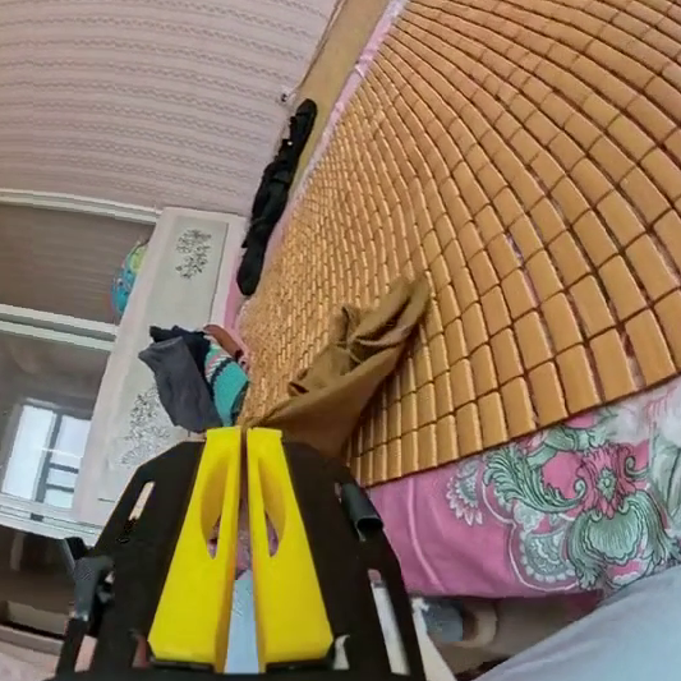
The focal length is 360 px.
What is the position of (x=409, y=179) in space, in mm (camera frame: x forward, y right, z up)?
(563, 118, 256)

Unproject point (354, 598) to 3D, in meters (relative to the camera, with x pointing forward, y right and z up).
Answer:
(0.059, 0.006, -0.049)

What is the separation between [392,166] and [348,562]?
663 millimetres

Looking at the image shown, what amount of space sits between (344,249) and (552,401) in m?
0.546

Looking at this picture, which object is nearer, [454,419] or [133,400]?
[454,419]

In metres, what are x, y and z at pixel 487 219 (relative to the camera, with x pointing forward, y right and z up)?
(0.378, 0.161, 0.133)

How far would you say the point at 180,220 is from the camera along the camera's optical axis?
2.121 m

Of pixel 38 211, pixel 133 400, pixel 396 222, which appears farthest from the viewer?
pixel 38 211

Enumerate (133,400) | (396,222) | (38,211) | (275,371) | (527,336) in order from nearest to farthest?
(527,336)
(396,222)
(275,371)
(133,400)
(38,211)

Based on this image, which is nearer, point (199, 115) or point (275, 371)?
point (275, 371)

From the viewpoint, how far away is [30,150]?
153.5cm

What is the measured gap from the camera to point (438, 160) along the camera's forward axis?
48.9cm

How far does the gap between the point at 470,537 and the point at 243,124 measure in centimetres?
215.3

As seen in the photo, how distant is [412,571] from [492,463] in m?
0.162

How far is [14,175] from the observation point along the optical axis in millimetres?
1607

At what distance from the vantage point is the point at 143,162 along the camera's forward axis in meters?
1.872

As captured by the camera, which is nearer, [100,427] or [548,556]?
[548,556]

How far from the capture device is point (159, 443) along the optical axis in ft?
4.271

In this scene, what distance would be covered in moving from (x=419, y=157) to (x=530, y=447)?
451 mm

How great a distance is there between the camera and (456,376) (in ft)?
1.200

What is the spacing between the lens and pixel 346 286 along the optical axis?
68.5 centimetres

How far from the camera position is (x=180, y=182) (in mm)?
2032

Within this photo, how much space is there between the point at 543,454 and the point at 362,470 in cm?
25.7
